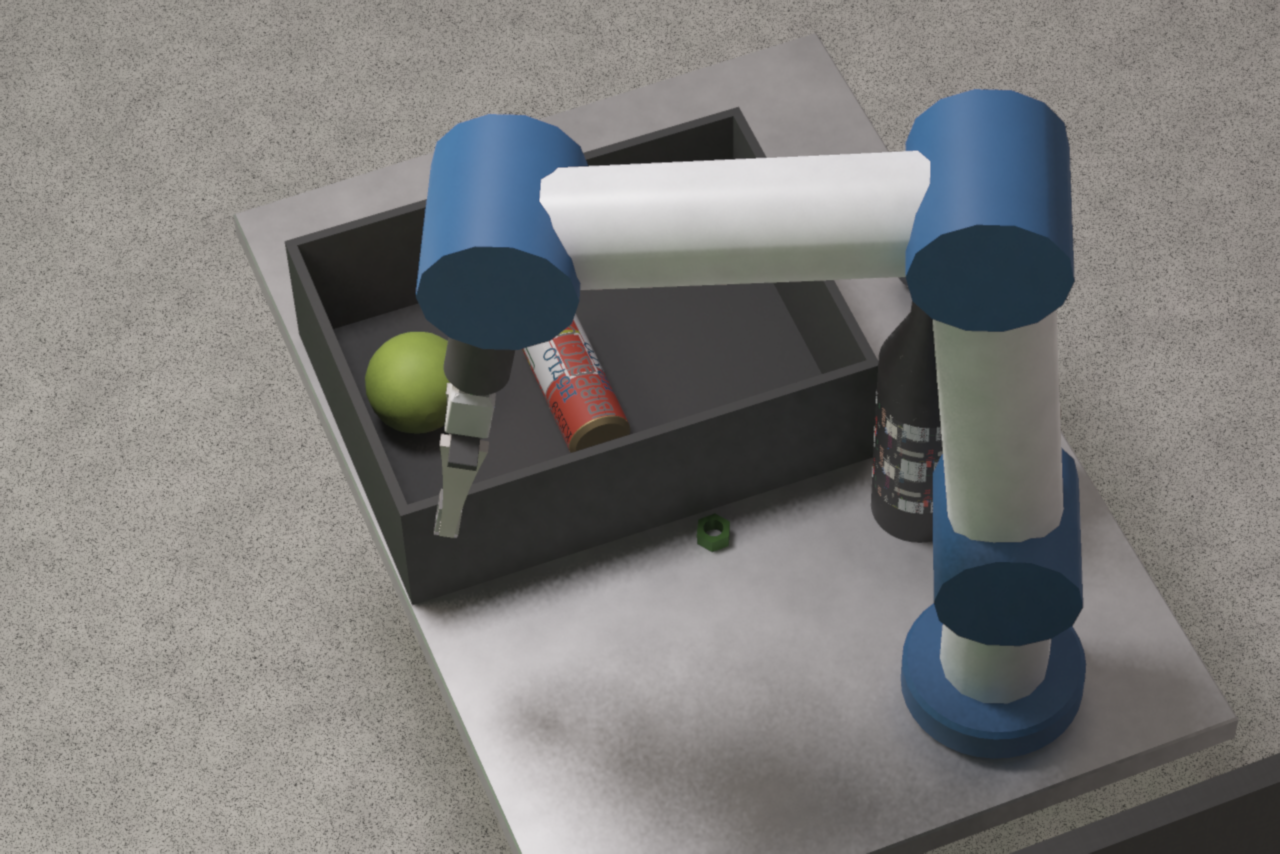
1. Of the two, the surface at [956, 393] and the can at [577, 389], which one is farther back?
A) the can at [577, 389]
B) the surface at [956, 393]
A) the can at [577, 389]
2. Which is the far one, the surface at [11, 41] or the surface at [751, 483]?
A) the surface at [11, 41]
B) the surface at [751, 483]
A) the surface at [11, 41]
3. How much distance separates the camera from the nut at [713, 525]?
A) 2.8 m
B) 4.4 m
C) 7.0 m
A) 2.8 m
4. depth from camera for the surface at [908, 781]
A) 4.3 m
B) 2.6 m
B) 2.6 m
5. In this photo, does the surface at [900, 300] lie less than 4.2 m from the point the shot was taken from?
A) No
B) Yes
B) Yes
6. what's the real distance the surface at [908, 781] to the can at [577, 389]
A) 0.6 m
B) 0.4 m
B) 0.4 m
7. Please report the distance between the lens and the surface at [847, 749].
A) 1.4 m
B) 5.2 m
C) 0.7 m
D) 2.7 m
D) 2.7 m
